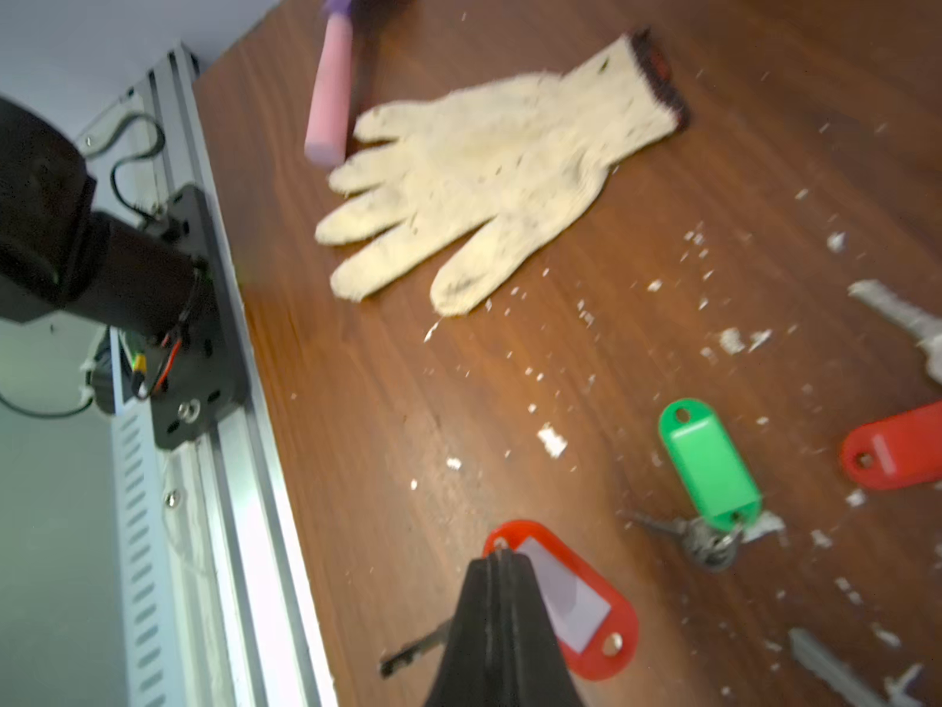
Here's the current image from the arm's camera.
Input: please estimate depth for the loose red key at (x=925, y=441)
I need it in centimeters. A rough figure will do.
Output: 14
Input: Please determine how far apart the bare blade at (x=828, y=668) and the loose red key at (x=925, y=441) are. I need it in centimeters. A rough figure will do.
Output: 8
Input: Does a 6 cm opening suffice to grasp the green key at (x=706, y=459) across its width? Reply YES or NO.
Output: YES
